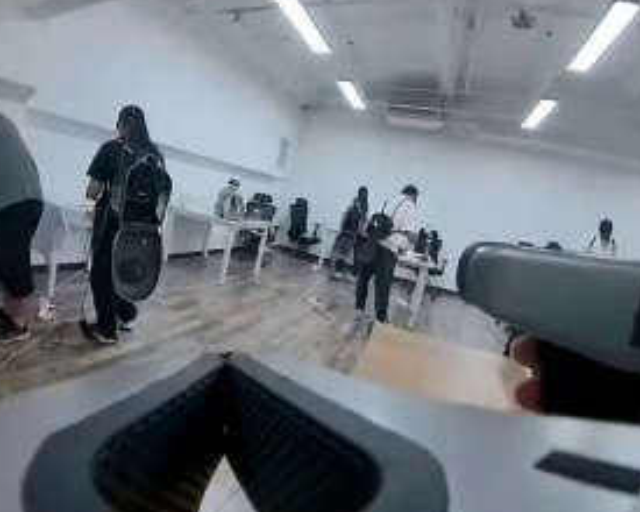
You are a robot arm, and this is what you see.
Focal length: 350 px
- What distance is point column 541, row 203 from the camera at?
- 6.14 metres.
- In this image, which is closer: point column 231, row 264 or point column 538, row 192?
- Point column 231, row 264.
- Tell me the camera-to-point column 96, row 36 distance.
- 2.37 metres.
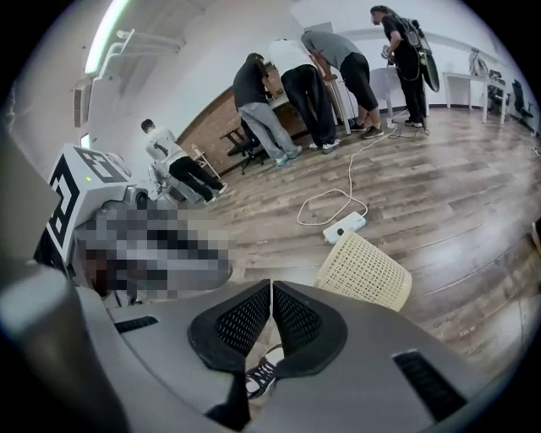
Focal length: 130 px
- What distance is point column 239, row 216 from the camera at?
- 1.25 metres.
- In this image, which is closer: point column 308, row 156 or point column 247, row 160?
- Point column 308, row 156.
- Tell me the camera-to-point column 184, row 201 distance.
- 3.57 metres.
